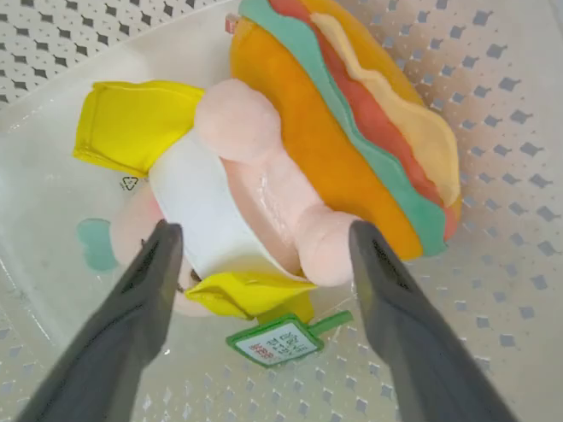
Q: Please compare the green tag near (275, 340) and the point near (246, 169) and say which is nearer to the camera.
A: point near (246, 169)
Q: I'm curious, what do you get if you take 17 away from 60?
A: It's 43
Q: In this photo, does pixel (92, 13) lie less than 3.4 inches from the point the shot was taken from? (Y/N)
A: N
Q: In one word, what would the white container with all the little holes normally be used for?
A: Storage
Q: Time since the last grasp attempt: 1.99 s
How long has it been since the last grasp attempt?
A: It has been 1.99 s since the last grasp attempt.
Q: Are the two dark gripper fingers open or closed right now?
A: The gripper fingers are open.
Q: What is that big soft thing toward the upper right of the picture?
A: A plush hot dog
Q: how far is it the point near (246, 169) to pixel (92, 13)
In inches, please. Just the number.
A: 4.1
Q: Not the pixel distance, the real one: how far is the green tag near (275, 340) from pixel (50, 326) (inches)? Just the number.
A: 5.8
